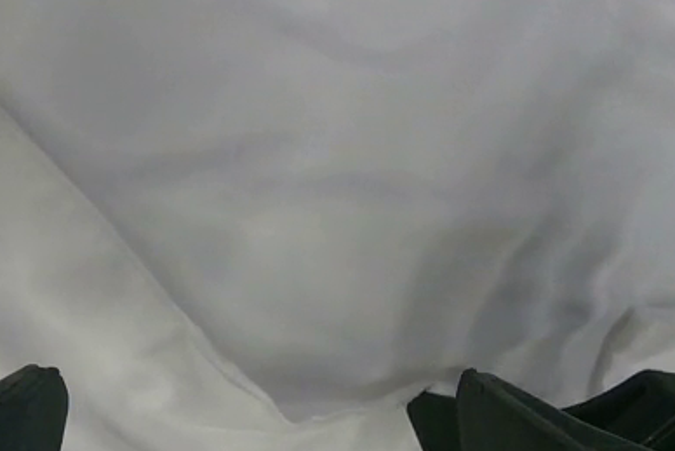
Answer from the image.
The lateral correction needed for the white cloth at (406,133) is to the right.
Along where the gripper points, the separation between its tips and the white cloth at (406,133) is 140 mm.
